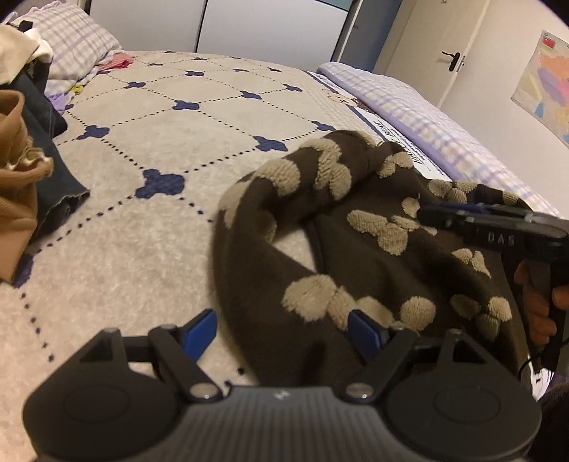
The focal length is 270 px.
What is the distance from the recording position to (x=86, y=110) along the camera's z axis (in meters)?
0.38

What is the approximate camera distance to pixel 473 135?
1406mm

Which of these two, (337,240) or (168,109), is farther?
(168,109)

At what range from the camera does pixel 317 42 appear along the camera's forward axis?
1.30 meters

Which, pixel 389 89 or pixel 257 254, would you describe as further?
pixel 389 89

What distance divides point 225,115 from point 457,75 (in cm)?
202.6

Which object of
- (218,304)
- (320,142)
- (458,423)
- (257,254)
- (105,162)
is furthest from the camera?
(105,162)

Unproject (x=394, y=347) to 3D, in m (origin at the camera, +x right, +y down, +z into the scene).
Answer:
(0.039, 0.034, 0.083)

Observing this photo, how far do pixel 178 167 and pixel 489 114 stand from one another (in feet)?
6.63

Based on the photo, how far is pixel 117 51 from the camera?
61.5 centimetres

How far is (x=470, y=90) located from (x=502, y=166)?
1.17 m

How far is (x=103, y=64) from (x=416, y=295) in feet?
3.32

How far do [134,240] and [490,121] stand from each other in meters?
2.09

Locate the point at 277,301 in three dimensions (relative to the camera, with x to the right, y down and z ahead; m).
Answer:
(-0.003, 0.034, 0.176)

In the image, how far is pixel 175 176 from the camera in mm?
298

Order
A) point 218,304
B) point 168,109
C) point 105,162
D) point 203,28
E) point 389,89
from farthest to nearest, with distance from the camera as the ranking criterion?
point 203,28, point 389,89, point 168,109, point 105,162, point 218,304

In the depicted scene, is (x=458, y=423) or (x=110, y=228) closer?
(x=458, y=423)

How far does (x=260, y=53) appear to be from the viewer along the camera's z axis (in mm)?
1295

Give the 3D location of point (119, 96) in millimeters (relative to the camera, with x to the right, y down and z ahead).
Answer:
(-374, -356, 449)

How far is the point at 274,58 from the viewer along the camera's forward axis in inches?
52.74

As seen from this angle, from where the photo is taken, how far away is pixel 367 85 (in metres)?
0.89

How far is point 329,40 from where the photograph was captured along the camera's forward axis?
1.30m

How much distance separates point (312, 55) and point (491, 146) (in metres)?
1.36
